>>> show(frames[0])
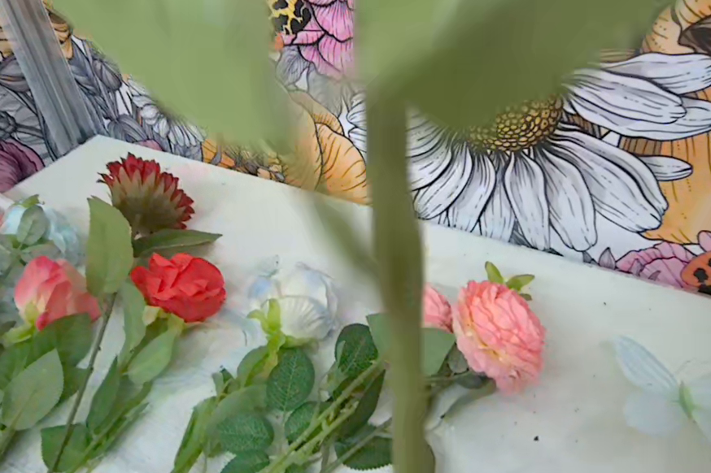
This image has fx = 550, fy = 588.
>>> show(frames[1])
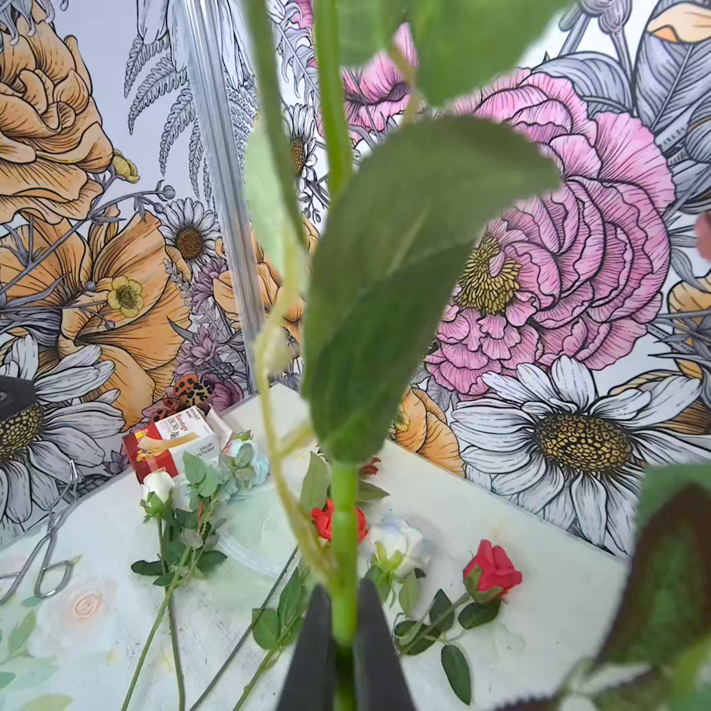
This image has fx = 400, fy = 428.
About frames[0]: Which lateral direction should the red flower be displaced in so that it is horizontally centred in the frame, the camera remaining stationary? right
